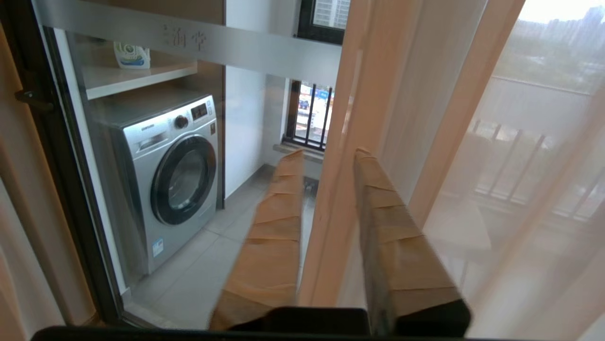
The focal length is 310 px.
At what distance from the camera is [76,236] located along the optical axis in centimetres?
107.6

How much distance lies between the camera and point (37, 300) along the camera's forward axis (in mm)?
1043

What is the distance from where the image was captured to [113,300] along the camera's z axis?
1230 mm

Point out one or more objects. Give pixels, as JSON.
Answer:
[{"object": "bottle", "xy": [133, 54]}]

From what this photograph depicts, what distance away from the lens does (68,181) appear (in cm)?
96.0

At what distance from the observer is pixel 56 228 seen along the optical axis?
3.416ft

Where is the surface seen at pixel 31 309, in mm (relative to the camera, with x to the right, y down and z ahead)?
(-941, 465, 1036)

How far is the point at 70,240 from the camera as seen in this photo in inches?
43.10

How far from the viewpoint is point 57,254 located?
3.510 feet

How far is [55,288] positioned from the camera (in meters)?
1.097

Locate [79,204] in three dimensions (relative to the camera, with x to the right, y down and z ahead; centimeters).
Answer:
(-74.3, 10.0, 99.2)
